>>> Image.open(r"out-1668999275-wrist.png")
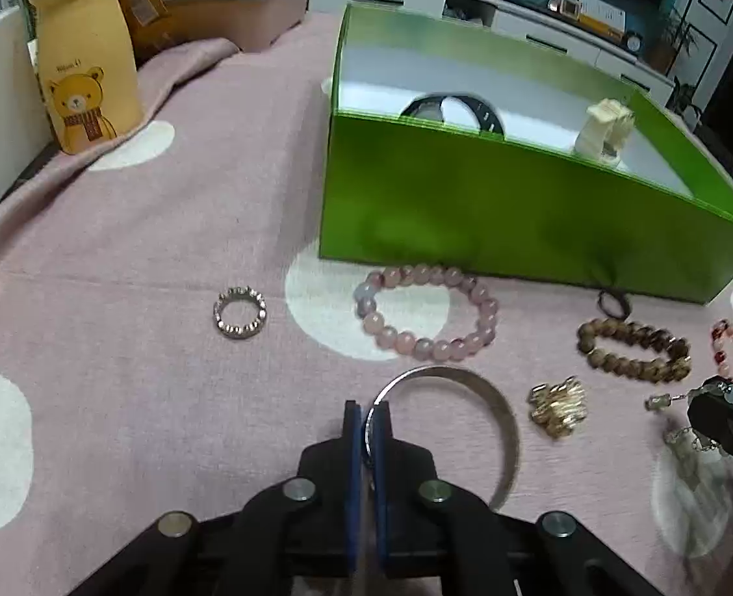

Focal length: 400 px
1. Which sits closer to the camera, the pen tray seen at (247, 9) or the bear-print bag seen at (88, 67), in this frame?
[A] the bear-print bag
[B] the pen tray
[A]
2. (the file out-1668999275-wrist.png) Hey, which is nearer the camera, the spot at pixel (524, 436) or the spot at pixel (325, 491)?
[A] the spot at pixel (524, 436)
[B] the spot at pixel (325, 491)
[B]
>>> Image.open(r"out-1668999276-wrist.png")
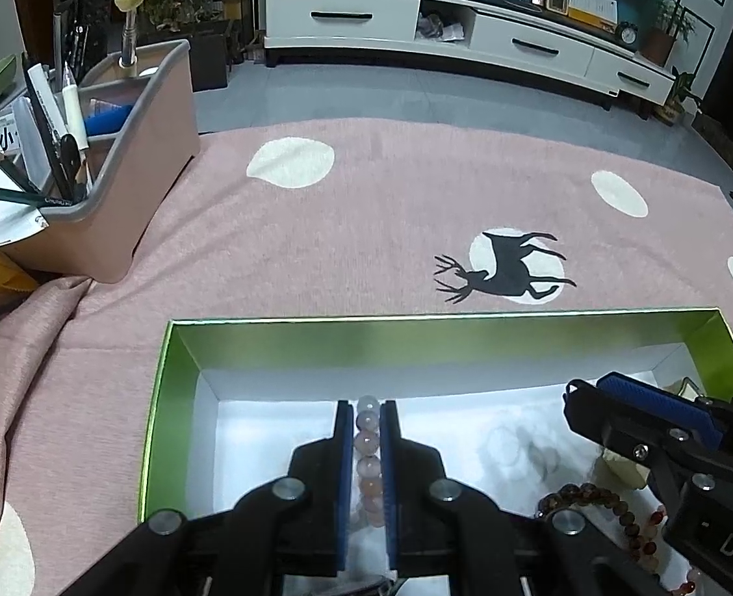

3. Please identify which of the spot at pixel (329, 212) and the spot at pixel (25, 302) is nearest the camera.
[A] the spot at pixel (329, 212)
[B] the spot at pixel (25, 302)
[B]
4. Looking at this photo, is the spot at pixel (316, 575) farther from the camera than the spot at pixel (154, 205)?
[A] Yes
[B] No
[B]
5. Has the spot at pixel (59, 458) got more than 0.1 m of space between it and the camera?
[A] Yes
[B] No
[A]
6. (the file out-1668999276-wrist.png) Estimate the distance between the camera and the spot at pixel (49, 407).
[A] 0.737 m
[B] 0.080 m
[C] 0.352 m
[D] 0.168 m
[D]
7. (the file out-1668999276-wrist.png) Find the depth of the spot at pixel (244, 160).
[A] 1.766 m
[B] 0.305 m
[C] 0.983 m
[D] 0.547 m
[B]
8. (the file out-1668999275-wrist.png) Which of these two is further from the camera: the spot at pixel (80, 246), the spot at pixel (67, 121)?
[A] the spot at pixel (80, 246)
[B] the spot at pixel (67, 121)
[B]
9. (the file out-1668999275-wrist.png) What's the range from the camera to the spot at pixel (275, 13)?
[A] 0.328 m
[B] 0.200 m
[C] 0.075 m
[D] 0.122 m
[A]
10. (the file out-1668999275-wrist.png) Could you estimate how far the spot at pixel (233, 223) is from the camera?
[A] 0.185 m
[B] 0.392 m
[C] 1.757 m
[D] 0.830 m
[A]
